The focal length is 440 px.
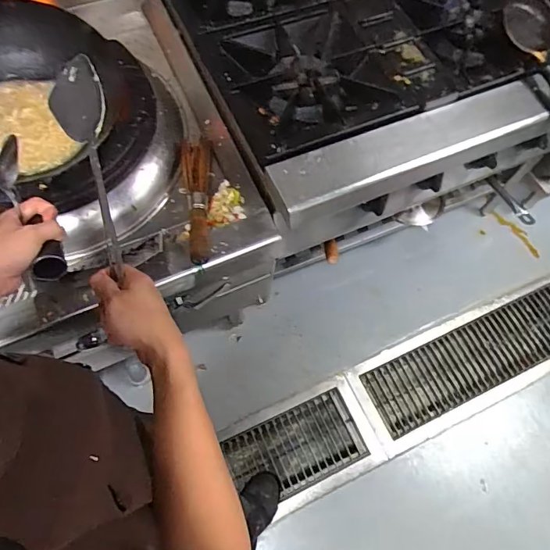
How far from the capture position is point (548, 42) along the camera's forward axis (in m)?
0.864

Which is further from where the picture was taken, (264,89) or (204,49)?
(204,49)

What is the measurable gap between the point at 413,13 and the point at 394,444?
46.07 inches

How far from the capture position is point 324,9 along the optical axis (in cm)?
90.7

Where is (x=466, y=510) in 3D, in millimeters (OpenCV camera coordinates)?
(554, 681, 1285)

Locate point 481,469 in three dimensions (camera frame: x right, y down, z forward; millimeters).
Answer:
(626, 591, 1348)

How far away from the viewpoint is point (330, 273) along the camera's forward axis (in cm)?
166.0

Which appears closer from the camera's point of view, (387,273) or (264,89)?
(264,89)

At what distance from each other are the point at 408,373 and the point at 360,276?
390mm

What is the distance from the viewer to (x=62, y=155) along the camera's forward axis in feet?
2.434

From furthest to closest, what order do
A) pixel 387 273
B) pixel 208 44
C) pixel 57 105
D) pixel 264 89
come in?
pixel 387 273
pixel 208 44
pixel 264 89
pixel 57 105

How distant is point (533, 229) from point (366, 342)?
0.817 meters

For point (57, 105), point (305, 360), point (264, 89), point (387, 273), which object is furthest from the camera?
point (387, 273)

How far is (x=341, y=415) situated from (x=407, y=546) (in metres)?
0.390

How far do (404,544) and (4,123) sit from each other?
1381 millimetres

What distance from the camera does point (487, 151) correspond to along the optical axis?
796 mm

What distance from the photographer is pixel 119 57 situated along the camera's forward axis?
84.1 centimetres

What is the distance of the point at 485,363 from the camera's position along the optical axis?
156.2 centimetres

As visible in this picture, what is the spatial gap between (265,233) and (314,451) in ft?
3.230

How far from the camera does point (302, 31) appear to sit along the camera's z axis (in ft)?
2.965

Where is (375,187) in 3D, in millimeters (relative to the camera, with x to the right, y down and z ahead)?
(166, -144, 737)

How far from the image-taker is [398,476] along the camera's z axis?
52.14 inches

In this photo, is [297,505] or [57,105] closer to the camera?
[57,105]
